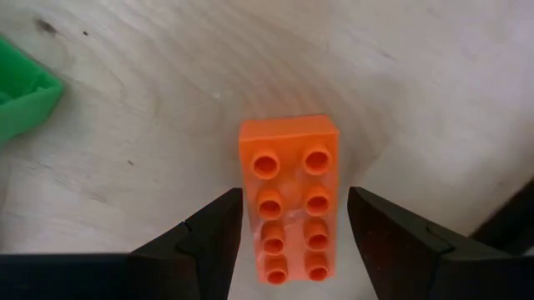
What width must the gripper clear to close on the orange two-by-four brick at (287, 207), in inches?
1.3 in
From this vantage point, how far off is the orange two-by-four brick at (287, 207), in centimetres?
9.8 cm
